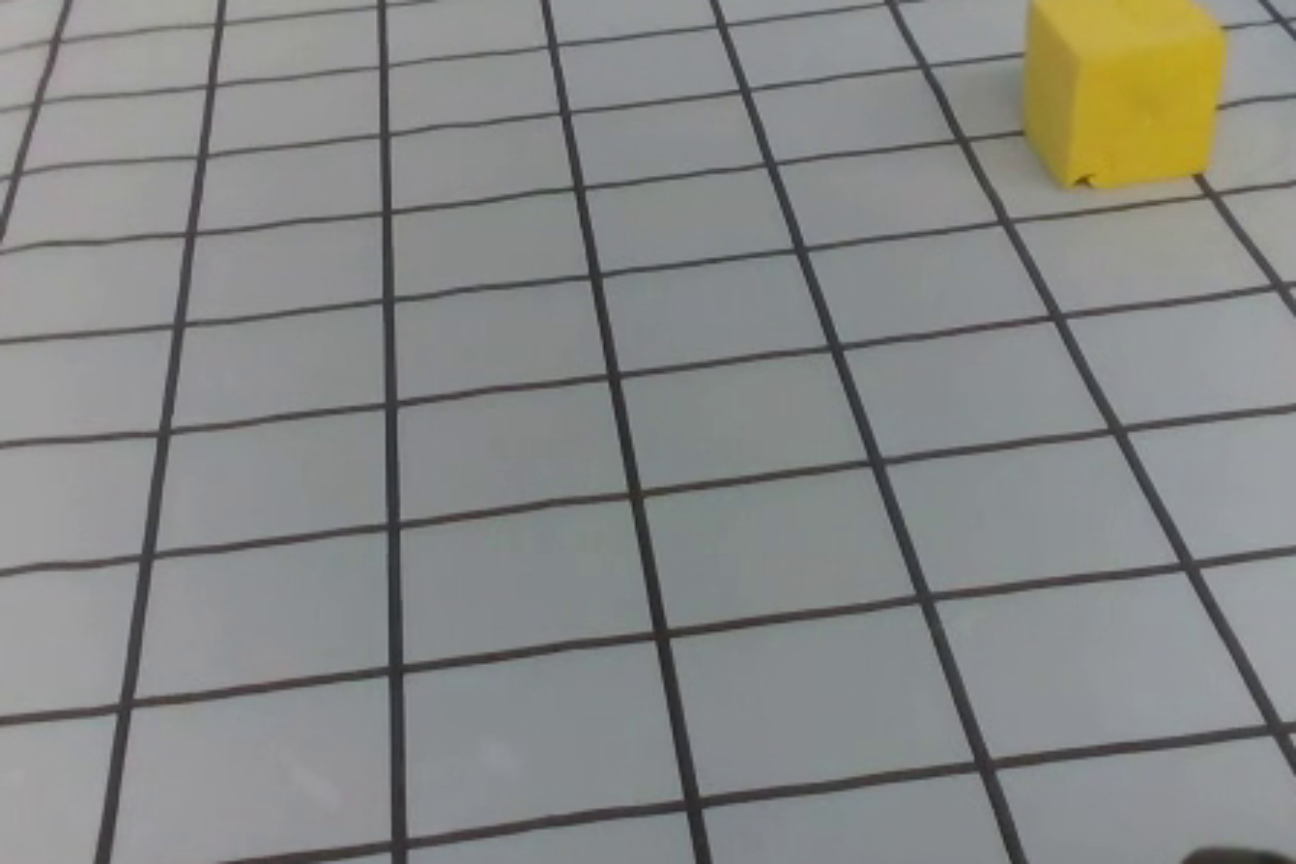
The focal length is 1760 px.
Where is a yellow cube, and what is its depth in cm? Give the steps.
Location: (1123, 79)
Edge pixels: (1022, 81), (1222, 81)
Apparent span = 1222 − 1022 = 200 px
Actual span ≈ 5.0 cm
Distance from the camera = focal length × actual span ÷ apparent span = 1760 × 5.0 ÷ 200 = 44.0 cm
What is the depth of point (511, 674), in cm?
33.0
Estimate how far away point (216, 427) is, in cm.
39.6
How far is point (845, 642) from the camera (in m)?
0.331
